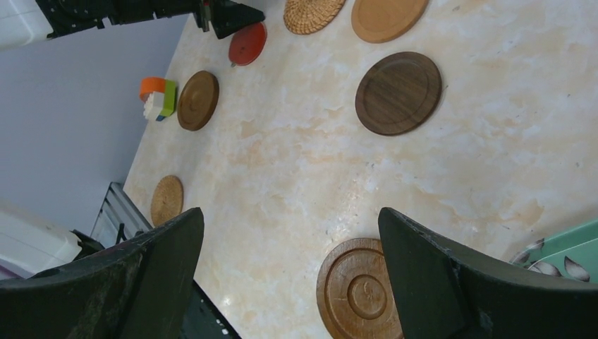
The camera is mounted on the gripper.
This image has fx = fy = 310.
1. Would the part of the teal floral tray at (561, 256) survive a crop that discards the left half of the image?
Yes.
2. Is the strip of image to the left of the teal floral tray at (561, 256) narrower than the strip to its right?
No.
